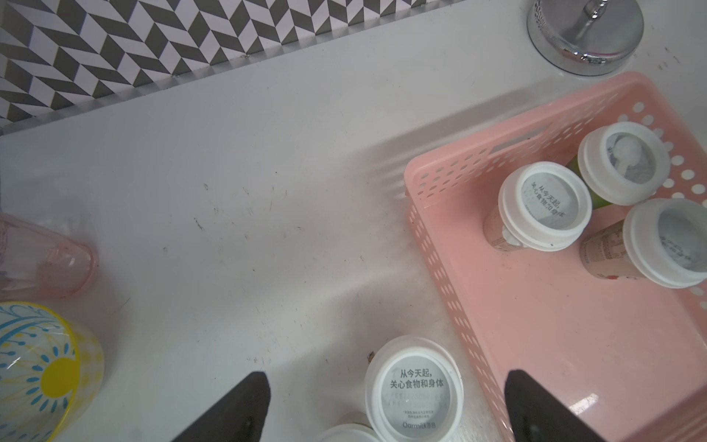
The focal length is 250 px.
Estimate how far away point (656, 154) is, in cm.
22.7
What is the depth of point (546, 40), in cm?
35.3
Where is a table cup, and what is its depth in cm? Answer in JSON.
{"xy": [415, 390], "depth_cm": 17.7}
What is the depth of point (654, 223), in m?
0.206
